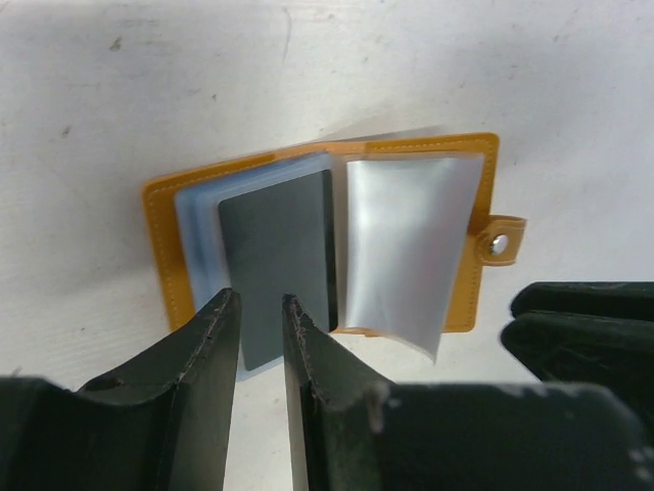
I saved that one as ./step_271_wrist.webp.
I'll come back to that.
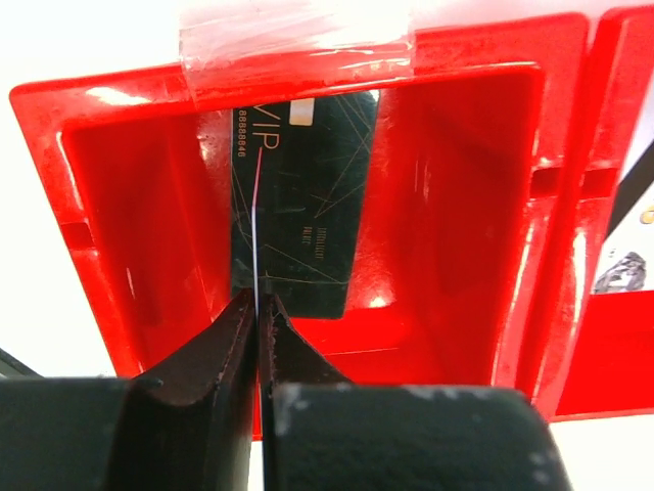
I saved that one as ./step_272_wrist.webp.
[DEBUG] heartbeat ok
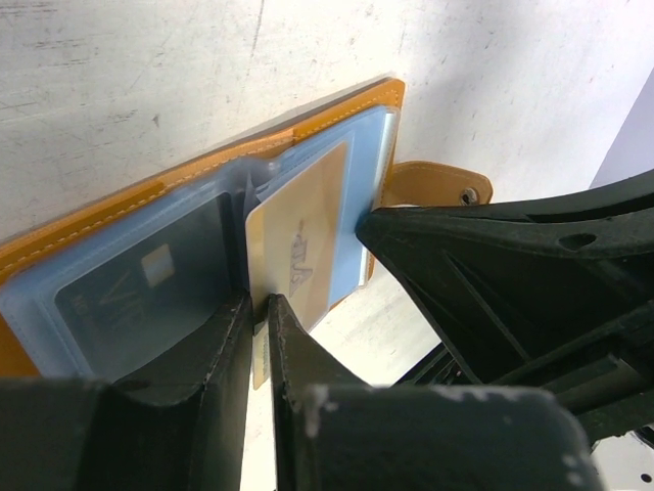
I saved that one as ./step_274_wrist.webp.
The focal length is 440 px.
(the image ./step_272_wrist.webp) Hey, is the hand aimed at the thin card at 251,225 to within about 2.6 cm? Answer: yes
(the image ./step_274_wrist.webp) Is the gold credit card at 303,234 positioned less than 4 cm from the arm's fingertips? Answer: yes
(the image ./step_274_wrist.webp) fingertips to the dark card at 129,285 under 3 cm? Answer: no
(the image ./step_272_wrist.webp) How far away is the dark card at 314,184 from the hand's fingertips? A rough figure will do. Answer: Something like 6 cm.
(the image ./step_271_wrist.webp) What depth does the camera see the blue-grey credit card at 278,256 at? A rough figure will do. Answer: The camera is 19 cm from the blue-grey credit card at 278,256.
